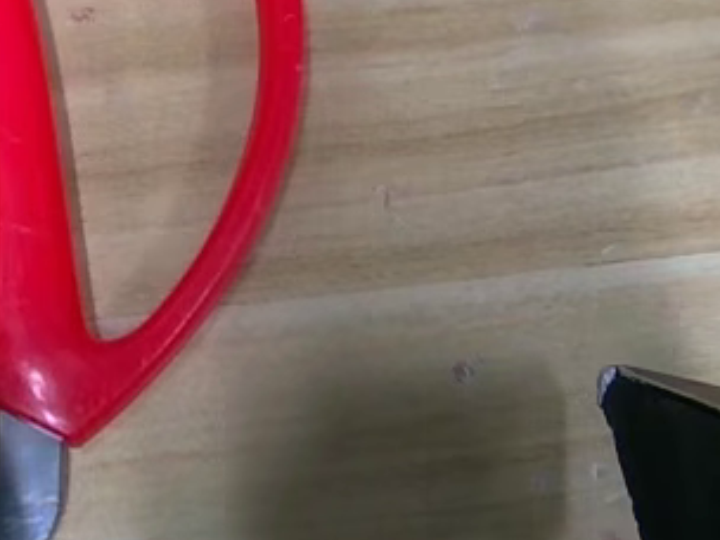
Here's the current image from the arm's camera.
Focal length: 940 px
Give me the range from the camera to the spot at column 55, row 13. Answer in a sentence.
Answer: The distance between the lens and the spot at column 55, row 13 is 11.6 centimeters.
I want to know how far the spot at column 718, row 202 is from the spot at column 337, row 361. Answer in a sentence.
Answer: In the real scene, the spot at column 718, row 202 and the spot at column 337, row 361 are separated by 5.5 centimeters, point to point.
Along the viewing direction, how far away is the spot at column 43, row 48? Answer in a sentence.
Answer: As far as I can tell, the spot at column 43, row 48 is 11.5 centimeters from the camera.
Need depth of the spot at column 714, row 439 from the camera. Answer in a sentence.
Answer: The camera's distance to the spot at column 714, row 439 comes out to 8.9 centimeters.
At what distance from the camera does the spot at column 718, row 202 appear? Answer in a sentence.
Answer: Relative to the camera, the spot at column 718, row 202 sits at a depth of 13.0 centimeters.
